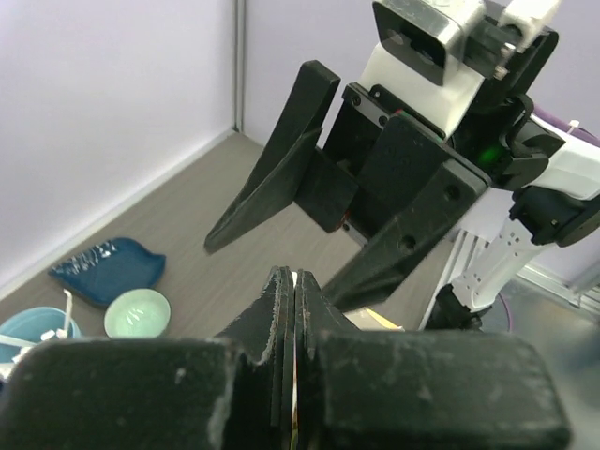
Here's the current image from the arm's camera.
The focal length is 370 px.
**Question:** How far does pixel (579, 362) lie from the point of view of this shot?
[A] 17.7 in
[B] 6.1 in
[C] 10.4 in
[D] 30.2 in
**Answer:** D

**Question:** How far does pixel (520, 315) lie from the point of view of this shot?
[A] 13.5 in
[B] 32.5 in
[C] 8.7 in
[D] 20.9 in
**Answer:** B

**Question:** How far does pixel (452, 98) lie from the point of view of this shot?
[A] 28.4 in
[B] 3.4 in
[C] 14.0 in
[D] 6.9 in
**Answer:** D

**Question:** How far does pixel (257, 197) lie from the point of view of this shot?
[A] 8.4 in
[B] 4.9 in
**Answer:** A

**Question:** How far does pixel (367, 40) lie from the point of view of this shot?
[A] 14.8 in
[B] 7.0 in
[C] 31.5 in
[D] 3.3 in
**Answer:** C

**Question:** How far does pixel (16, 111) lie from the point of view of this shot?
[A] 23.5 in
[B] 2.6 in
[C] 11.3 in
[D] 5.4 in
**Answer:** A

